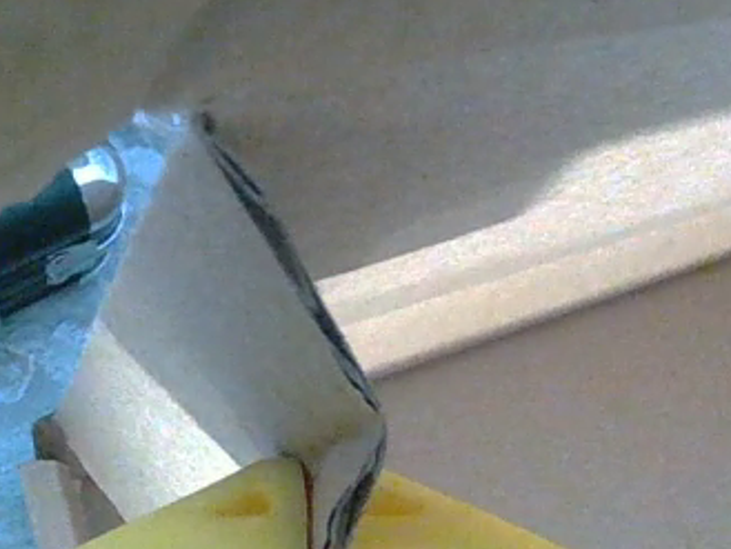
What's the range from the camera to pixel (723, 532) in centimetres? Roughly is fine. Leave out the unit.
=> 30
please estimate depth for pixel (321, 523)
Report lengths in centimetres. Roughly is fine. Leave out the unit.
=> 8
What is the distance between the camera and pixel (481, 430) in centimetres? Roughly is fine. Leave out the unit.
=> 28
